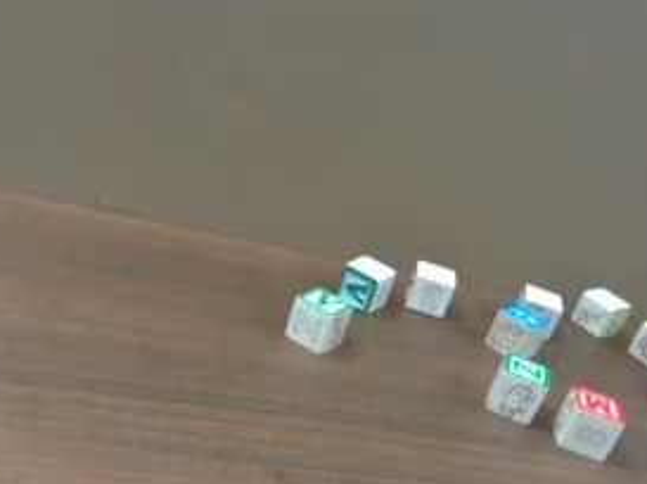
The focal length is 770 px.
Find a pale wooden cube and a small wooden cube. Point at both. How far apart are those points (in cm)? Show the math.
Pale wooden cube: pixel (588, 418), depth ≈ 46.7 cm
Small wooden cube: pixel (321, 311), depth ≈ 49.5 cm
Gap across the image ≈ 17.4 cm
Depth gap = 49.5 − 46.7 = 2.8 cm
Total distance = √(gap across the image² + depth gap²) = √(17.4² + 2.8²) = 17.6 cm
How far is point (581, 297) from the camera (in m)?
0.689
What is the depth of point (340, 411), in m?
0.454
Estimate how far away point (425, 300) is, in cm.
58.9
